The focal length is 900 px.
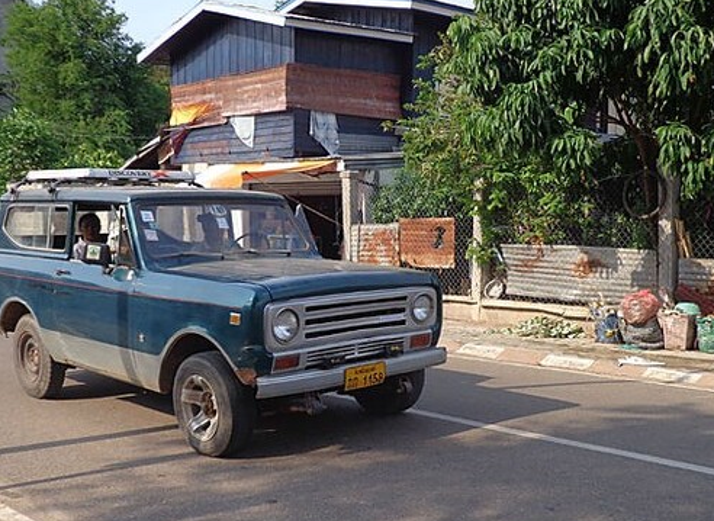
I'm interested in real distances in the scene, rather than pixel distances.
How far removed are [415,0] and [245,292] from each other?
1711cm

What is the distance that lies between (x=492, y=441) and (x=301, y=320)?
5.75 feet

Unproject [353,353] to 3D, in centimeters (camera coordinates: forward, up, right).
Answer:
(637, -66, -2)

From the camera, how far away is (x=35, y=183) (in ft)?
28.8

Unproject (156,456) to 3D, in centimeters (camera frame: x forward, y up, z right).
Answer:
(638, -139, -142)

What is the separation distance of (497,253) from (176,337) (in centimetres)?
779

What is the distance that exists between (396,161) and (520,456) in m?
12.5

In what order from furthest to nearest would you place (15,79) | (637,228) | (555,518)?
(15,79) → (637,228) → (555,518)

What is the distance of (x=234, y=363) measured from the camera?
5938mm

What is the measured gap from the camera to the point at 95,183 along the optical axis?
864cm

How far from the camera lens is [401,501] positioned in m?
5.25

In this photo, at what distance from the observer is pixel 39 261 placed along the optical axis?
8.07m

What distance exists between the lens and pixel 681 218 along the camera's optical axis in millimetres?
11680

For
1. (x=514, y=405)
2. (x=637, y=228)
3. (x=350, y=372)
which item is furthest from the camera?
(x=637, y=228)

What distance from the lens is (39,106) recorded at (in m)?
37.0

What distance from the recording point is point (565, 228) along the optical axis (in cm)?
1272

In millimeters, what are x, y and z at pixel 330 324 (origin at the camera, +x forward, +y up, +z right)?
(6264, -448, -185)

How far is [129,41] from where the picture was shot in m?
38.4

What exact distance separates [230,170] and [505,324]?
8.52 metres

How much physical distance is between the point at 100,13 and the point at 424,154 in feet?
87.4

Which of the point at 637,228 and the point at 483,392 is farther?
the point at 637,228

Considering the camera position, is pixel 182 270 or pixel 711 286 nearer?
pixel 182 270

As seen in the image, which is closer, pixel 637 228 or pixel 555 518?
pixel 555 518
